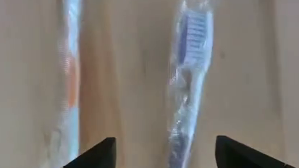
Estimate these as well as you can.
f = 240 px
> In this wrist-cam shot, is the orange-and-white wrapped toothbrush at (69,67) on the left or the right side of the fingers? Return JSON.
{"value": "left"}
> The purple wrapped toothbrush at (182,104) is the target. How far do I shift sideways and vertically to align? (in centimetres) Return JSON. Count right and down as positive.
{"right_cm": 0.9, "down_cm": -1.1}
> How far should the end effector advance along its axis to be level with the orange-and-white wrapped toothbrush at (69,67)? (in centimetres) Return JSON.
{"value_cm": 4.9}
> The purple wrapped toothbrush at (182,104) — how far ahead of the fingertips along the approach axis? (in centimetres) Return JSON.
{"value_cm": 3.1}
